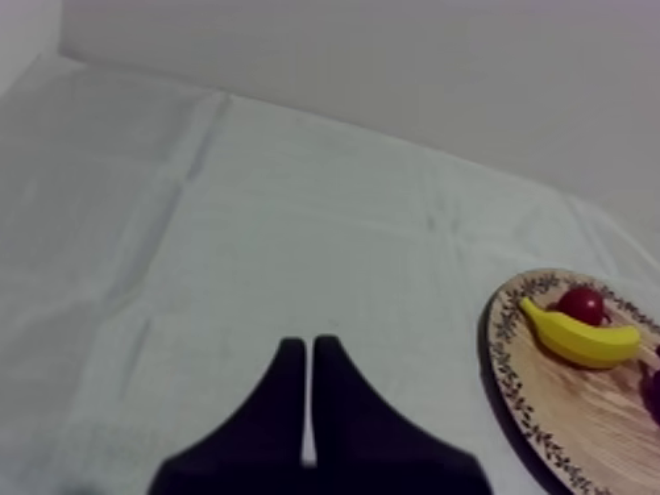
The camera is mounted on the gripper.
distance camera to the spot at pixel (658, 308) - 23 inches.
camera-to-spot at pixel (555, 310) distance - 19 inches.
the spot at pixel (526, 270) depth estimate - 21 inches.
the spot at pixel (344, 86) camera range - 26 inches.
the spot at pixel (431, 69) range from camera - 25 inches.
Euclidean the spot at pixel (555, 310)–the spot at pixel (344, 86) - 15 inches.
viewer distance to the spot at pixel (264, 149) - 22 inches.
